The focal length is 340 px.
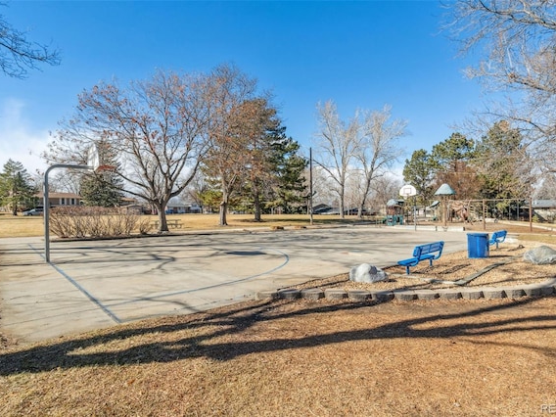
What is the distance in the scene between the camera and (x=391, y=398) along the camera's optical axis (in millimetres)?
2518

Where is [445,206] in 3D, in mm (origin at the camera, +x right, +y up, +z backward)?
(14151, 213, -27881)

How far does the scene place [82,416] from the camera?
242cm

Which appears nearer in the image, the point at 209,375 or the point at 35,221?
the point at 209,375

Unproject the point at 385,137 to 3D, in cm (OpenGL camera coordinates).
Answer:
(1273, 842, -3951)

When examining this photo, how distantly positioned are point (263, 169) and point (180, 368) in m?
26.5

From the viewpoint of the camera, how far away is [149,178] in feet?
68.6

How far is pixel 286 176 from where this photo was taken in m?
36.8

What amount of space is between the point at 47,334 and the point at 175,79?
19043mm

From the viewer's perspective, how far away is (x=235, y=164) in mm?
24447

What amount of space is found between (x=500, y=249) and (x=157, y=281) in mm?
10824

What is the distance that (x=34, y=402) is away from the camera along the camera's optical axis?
8.47 feet

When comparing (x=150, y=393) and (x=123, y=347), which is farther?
(x=123, y=347)

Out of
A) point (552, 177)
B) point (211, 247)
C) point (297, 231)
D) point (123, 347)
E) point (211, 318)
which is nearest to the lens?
point (123, 347)

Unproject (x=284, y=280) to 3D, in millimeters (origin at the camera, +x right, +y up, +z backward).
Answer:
(137, -1484, -6965)

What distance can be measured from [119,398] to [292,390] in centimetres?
132

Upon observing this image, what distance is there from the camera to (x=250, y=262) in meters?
9.47

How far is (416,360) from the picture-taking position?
123 inches

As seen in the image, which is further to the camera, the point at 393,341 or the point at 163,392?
the point at 393,341

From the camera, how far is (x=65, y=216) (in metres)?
17.0

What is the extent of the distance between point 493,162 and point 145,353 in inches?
336

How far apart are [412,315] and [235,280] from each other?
3.80 m

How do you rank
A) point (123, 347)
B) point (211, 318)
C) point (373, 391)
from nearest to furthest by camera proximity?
point (373, 391) < point (123, 347) < point (211, 318)
